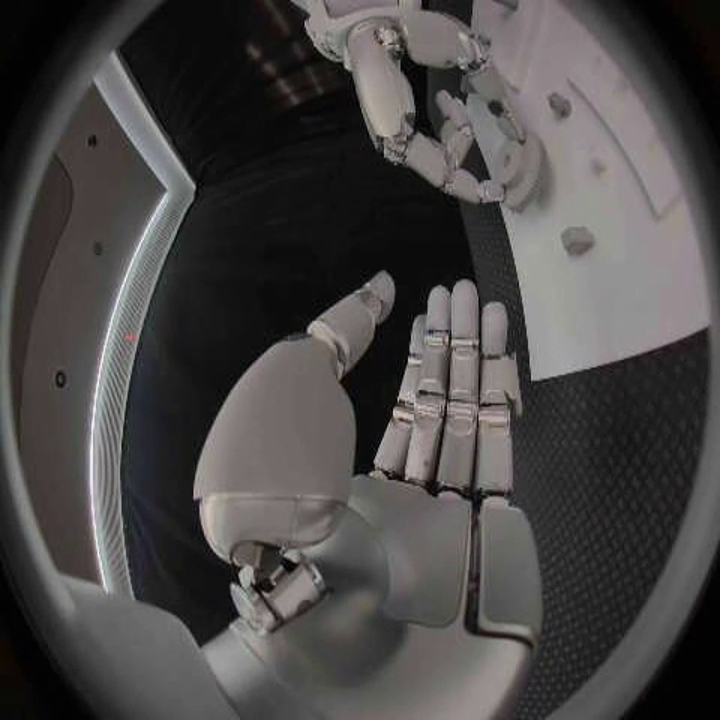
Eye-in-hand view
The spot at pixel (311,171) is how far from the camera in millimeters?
874 millimetres

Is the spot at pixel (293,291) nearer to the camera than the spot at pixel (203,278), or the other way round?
The spot at pixel (293,291)

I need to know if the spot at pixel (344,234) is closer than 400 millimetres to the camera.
No

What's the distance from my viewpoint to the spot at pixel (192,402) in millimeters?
714 millimetres

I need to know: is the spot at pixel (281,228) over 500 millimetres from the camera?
Yes

